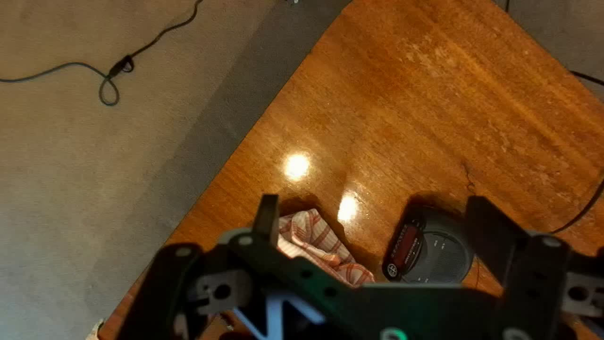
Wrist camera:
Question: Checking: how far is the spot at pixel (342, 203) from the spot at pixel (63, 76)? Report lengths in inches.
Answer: Roughly 53 inches.

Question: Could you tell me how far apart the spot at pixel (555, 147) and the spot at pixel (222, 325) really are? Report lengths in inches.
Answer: Roughly 24 inches.

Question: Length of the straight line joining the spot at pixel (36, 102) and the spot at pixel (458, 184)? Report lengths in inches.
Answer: Roughly 64 inches.

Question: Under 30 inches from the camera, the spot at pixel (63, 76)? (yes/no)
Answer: No.

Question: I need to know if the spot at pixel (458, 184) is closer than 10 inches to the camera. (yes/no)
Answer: No.

